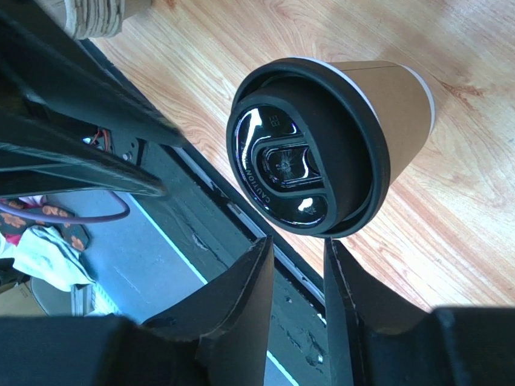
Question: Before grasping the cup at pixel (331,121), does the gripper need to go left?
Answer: no

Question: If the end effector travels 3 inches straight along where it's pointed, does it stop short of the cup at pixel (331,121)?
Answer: no

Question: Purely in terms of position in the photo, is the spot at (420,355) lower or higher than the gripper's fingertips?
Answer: lower

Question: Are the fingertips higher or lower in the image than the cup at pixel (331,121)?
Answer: lower

